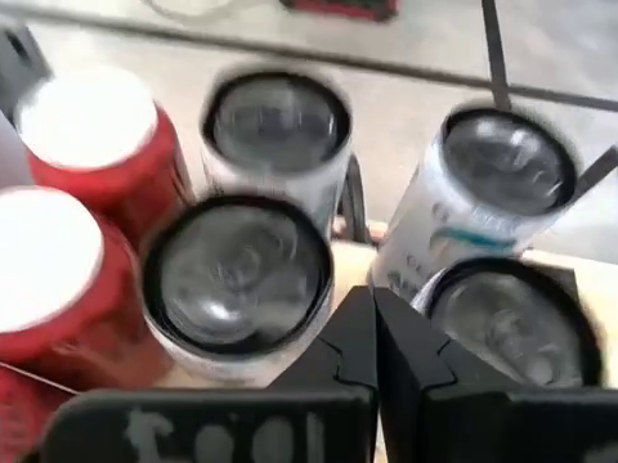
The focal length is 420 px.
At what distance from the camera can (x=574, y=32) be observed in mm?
1906

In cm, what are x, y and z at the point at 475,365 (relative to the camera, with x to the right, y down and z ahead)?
(2.6, 2.1, 6.4)

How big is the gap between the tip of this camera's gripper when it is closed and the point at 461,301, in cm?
2.8

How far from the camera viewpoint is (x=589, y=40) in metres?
1.879

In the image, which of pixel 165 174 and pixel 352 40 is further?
pixel 352 40

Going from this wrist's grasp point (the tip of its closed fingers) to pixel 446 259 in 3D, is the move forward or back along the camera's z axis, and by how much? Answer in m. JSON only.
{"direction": "forward", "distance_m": 0.052}

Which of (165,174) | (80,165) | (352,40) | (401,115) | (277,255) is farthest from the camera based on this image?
(352,40)

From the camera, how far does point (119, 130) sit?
0.589ft

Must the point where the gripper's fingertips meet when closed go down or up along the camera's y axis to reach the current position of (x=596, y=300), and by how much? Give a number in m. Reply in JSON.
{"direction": "down", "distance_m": 0.038}

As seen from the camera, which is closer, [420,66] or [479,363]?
[479,363]

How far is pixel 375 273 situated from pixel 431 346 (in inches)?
6.36

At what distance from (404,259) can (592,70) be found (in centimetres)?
212.4

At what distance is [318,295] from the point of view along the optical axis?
0.388 feet

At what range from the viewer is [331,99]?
15.0 centimetres

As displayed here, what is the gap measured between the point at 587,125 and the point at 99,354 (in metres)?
1.877

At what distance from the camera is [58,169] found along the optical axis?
171 mm

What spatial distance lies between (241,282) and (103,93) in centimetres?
12.5

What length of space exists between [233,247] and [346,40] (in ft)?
5.957

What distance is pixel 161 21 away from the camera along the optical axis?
5.691 feet

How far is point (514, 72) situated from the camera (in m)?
1.720

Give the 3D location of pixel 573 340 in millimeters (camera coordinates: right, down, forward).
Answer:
(73, 30, 111)

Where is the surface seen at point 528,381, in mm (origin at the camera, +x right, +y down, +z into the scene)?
(58, 39, 106)

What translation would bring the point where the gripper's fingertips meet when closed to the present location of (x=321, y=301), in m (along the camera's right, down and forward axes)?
(-0.013, 0.001, 0.008)

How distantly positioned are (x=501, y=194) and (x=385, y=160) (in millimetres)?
1345

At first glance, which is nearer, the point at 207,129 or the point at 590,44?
the point at 207,129

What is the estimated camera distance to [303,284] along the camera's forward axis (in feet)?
0.392

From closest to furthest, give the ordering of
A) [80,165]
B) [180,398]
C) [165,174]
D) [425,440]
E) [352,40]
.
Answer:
[180,398] → [425,440] → [80,165] → [165,174] → [352,40]
